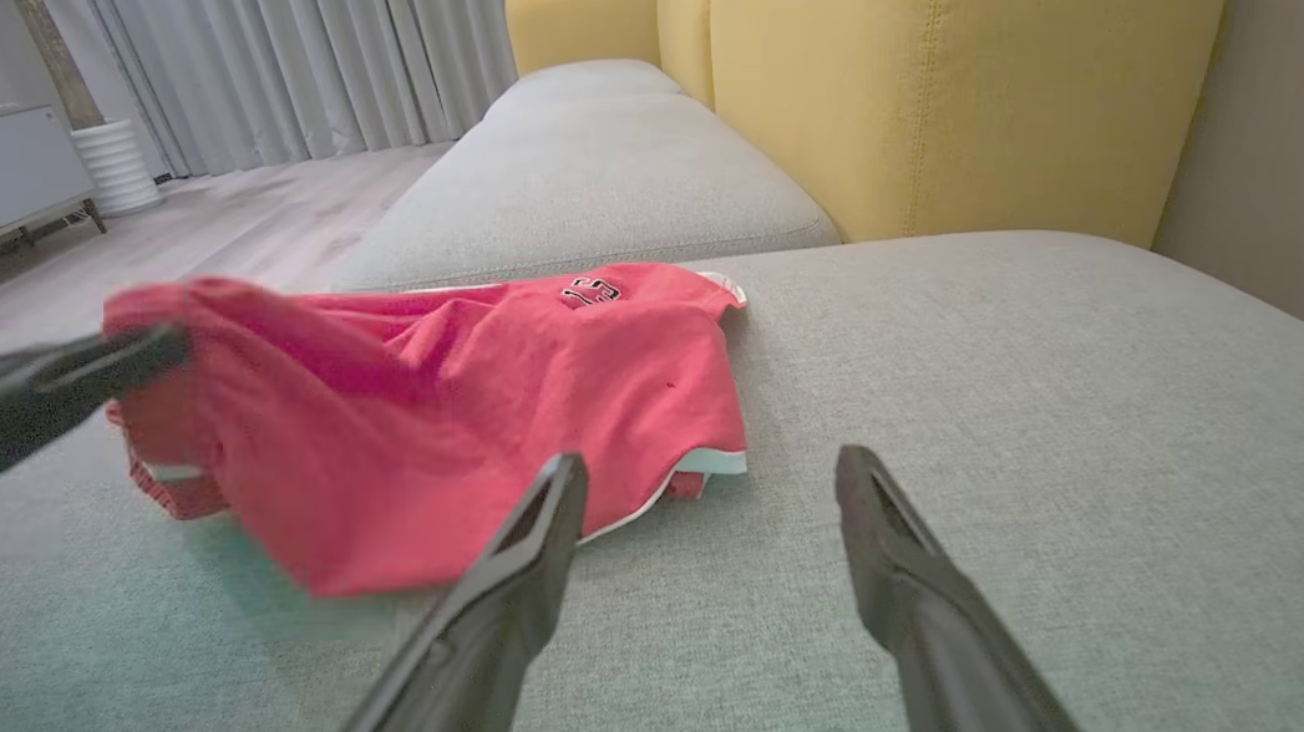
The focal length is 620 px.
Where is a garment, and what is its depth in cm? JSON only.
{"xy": [466, 421], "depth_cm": 24.1}
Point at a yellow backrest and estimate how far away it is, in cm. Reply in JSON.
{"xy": [963, 74], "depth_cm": 53.0}
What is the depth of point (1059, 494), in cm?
22.9
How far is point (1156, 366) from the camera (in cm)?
29.6
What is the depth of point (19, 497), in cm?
26.9
